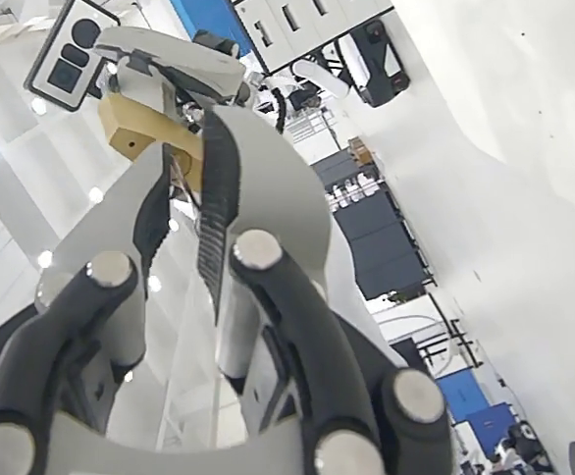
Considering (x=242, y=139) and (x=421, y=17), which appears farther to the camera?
(x=421, y=17)

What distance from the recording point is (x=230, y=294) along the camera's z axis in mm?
91

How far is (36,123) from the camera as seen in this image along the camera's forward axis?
4.442m

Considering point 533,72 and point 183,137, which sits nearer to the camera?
point 183,137

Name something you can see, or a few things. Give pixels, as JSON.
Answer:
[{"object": "key", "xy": [192, 194]}]

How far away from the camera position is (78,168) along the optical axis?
4859mm

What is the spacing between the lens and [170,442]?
480.8 cm

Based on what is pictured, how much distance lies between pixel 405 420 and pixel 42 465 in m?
0.050

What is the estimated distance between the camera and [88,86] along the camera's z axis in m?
0.261

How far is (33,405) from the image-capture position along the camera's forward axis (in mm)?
62

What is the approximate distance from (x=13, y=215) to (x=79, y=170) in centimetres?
108.8

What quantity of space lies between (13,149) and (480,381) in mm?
5157

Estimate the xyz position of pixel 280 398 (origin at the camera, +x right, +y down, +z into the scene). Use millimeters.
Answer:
(-1, 25, 81)

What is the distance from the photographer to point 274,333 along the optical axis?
0.273 ft

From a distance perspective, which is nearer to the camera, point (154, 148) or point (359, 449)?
point (359, 449)

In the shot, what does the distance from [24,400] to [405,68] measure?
130.81 inches

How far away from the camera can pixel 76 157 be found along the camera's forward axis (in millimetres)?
4875

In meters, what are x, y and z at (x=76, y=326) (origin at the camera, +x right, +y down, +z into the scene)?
(-0.033, 0.015, 0.073)
